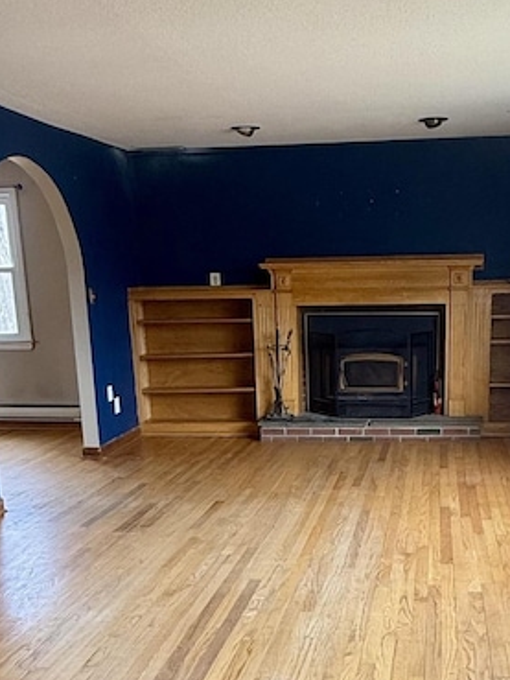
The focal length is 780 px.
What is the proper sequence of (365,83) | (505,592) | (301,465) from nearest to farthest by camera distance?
(505,592), (365,83), (301,465)

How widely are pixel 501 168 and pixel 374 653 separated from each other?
4841 millimetres

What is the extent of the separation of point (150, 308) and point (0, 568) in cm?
351

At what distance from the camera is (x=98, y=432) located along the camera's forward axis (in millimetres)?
6021

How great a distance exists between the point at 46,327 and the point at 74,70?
3449 millimetres

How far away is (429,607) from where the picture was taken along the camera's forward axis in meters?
2.81

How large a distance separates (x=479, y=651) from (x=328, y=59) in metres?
2.87

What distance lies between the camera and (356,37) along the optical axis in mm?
3670

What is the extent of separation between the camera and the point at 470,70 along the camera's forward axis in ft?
14.0

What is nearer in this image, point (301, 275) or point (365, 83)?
point (365, 83)

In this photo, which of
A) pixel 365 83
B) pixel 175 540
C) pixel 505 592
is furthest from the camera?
pixel 365 83

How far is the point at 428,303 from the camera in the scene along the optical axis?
20.0ft

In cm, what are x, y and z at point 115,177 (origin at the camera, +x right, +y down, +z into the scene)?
(-109, -123, 674)

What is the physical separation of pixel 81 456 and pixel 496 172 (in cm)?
393

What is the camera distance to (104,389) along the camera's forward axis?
6.18m

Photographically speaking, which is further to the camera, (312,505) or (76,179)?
(76,179)

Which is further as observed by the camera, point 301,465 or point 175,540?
point 301,465

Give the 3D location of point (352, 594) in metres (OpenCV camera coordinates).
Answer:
(0.39, 1.03, 2.99)

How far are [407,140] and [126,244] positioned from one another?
2.44m

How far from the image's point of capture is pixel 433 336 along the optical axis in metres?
6.24

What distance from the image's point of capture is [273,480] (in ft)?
16.4

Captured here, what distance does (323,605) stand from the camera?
290cm

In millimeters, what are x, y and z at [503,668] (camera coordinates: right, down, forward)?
(799, 1051, 2297)
